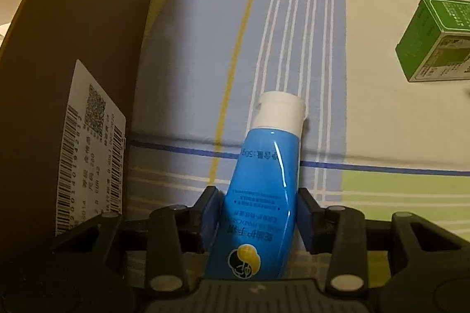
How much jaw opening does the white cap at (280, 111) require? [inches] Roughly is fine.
1 in
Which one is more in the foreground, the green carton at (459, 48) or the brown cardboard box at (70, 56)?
the brown cardboard box
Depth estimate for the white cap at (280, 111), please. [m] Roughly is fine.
0.16 m
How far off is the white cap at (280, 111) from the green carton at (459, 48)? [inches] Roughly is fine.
5 in
